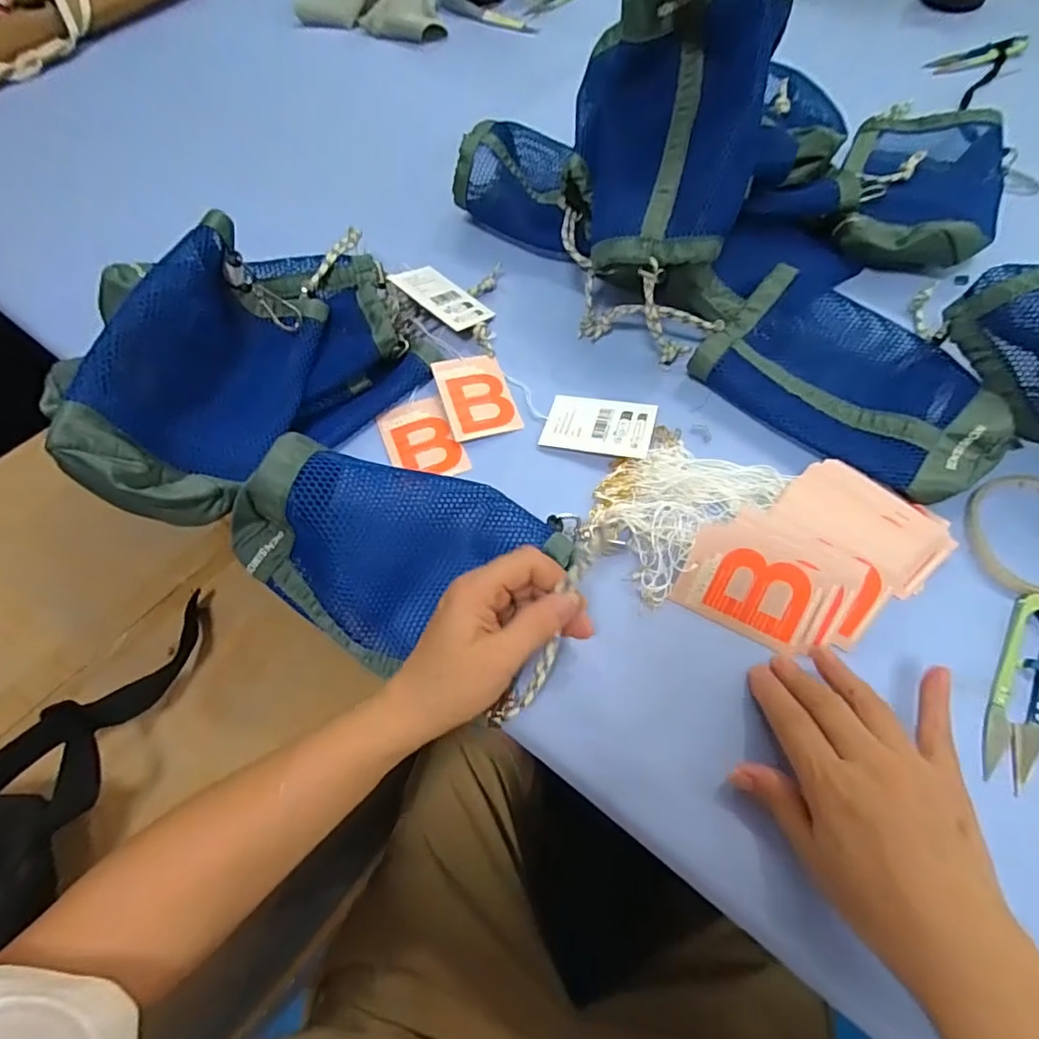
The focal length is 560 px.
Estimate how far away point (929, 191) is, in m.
0.51
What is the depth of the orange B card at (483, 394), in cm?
44.9
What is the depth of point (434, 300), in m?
0.48
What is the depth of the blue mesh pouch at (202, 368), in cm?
39.4
